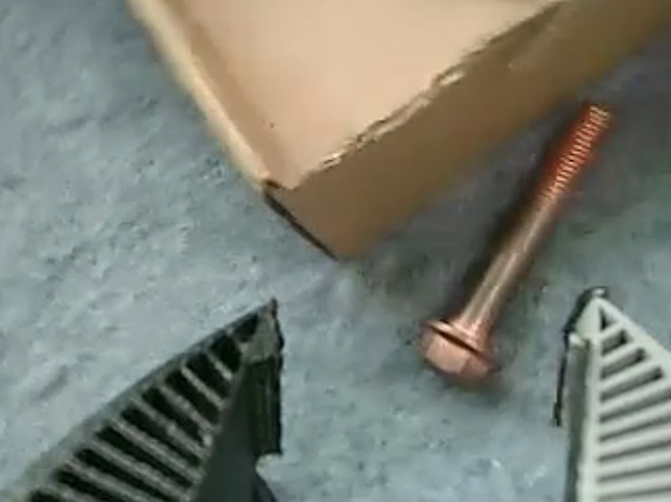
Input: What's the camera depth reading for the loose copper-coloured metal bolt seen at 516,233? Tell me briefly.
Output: Looks like 21.7 cm.
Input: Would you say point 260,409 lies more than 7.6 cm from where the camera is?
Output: yes
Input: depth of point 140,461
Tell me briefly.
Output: Around 10.1 cm.
